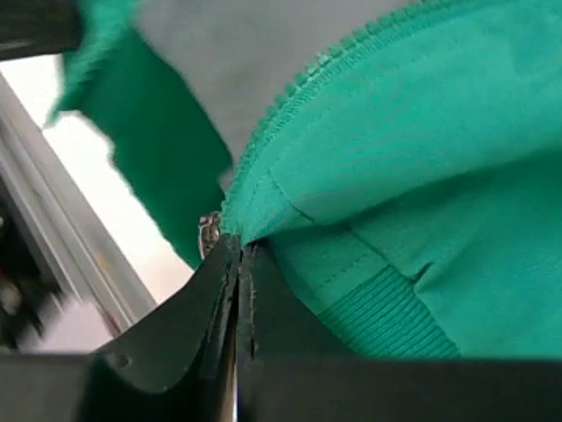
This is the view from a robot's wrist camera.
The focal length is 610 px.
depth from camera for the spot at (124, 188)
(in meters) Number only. 0.425
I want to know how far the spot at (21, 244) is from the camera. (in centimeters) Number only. 47.8
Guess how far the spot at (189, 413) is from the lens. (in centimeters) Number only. 5.3
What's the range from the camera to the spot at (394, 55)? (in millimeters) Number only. 146
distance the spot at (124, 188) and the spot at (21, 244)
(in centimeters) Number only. 11.7
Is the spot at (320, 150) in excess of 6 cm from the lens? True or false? True
